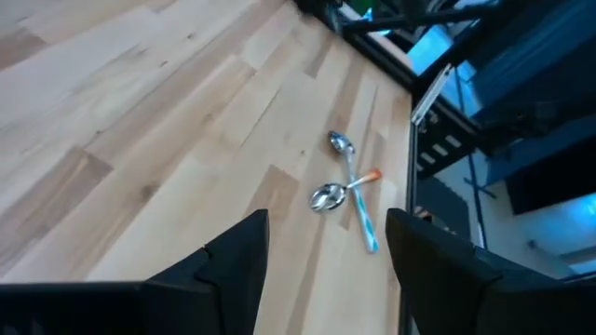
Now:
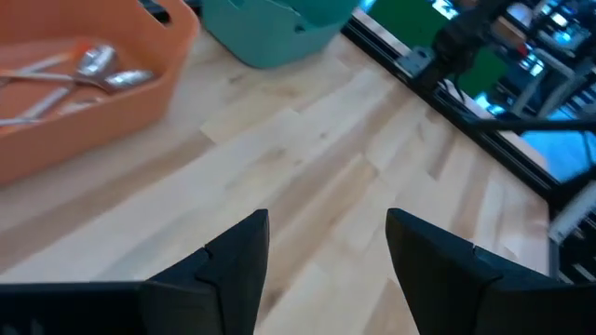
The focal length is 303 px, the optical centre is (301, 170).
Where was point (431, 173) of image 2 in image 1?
[308, 72]
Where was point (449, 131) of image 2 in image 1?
[325, 35]
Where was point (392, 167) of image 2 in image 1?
[269, 67]
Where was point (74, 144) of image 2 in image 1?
out of view
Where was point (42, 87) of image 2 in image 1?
out of view
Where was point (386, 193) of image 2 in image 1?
[264, 90]
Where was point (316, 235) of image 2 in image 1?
[190, 132]
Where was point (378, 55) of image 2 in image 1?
out of view
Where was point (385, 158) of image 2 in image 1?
[261, 59]
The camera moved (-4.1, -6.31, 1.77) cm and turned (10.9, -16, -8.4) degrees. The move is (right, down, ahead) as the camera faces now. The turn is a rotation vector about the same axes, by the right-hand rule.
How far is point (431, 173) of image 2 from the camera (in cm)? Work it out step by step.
Same point in image 1: (308, 72)
Lens distortion: small
Corrected for the turn = (308, 72) rotated by (-10.9, 16, 8.4) degrees = (404, 138)
Disparity in y = 138 - 173 = -35 px
Pixels from centre = 138 - 170 = -32 px
Depth = (focal length * move down - pixels from centre * move ahead) / disparity = (303 * (-6.31) - (-32) * 1.77) / (-35) = (-1911.93 - (-56.64)) / (-35) = -1855.29 / (-35) = 53.0 cm
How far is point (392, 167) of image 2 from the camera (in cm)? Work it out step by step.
Same point in image 1: (269, 67)
Lens distortion: small
Corrected for the turn = (269, 67) rotated by (-10.9, 16, 8.4) degrees = (365, 130)
Disparity in y = 130 - 167 = -37 px
Pixels from centre = 130 - 170 = -40 px
Depth = (focal length * move down - pixels from centre * move ahead) / disparity = (303 * (-6.31) - (-40) * 1.77) / (-37) = (-1911.93 - (-70.8)) / (-37) = -1841.13 / (-37) = 49.8 cm
